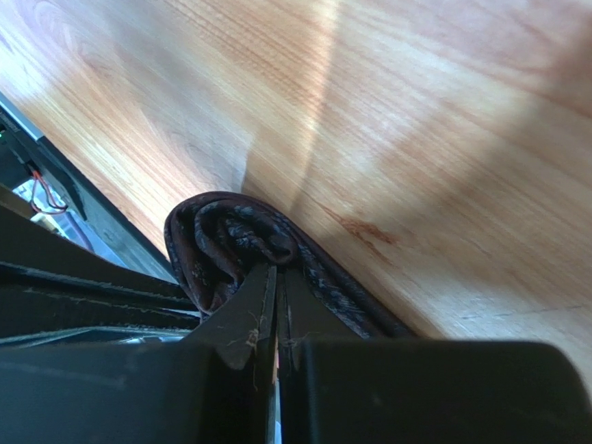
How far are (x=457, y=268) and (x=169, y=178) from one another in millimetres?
140

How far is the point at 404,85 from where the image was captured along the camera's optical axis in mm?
76

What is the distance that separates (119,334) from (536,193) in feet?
0.366

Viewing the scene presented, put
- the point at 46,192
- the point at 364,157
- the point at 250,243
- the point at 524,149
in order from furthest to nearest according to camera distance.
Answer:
the point at 46,192 → the point at 250,243 → the point at 364,157 → the point at 524,149

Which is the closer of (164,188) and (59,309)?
(59,309)

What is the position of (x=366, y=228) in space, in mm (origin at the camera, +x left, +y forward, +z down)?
(-18, 112, 1)

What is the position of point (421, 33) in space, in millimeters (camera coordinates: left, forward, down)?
(-19, 67, -29)

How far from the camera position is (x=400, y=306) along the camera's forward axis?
0.414ft

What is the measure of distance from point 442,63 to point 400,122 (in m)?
0.015

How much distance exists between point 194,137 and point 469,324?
104 mm

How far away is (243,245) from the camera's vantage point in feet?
0.455

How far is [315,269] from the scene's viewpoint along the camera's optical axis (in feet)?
0.441

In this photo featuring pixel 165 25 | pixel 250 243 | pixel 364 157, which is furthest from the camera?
pixel 250 243

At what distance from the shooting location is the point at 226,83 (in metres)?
0.114

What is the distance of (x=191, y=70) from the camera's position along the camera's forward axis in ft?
0.402

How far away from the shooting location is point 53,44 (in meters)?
0.193

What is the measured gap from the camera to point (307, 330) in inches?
3.32

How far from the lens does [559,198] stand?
69mm

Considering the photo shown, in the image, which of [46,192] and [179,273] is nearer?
[179,273]

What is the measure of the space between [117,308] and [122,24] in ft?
0.285

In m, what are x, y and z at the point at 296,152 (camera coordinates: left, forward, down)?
(0.000, 0.112, -0.018)

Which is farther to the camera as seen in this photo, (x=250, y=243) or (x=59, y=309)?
(x=250, y=243)

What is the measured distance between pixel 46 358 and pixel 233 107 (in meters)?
0.096
